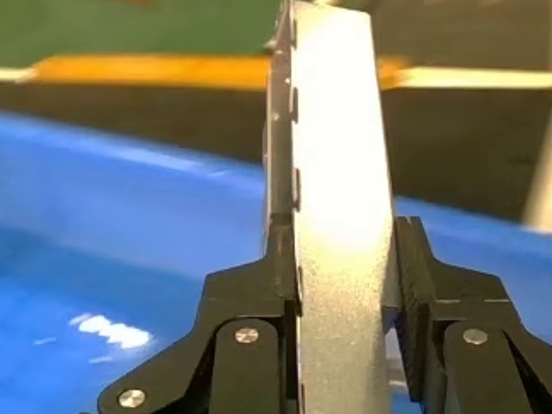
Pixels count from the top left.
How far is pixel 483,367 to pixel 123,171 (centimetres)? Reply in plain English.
The distance separating pixel 483,367 and pixel 123,171 is roughly 29.2 cm.

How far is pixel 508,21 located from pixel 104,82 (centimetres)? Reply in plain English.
Measured in 3D, the distance from pixel 508,21 to pixel 104,82 is 73.2 cm.

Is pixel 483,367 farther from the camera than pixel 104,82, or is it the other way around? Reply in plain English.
Comparing pixel 104,82 and pixel 483,367, the more distant object is pixel 104,82.

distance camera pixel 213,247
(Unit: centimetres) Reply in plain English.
From the lens, pixel 213,247 is about 38.5 cm away.

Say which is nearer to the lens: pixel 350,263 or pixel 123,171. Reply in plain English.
Out of pixel 350,263 and pixel 123,171, closest to the camera is pixel 350,263.

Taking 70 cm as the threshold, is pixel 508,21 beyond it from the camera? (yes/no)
yes

